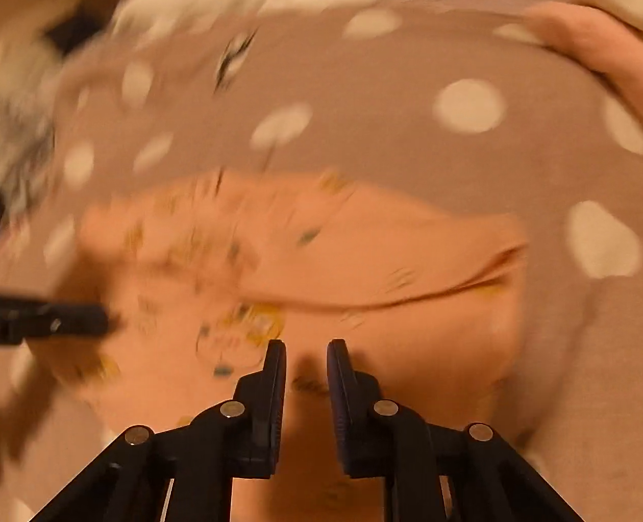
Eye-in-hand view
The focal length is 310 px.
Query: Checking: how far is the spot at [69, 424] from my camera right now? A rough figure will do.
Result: About 0.16 meters
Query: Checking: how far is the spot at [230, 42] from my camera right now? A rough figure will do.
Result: About 0.38 meters
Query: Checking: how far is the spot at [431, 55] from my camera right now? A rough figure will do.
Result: About 0.28 meters
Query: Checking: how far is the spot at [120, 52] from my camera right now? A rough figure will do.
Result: About 0.40 meters
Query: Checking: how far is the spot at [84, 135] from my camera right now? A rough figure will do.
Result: About 0.41 meters
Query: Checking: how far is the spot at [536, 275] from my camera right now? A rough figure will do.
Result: About 0.15 meters
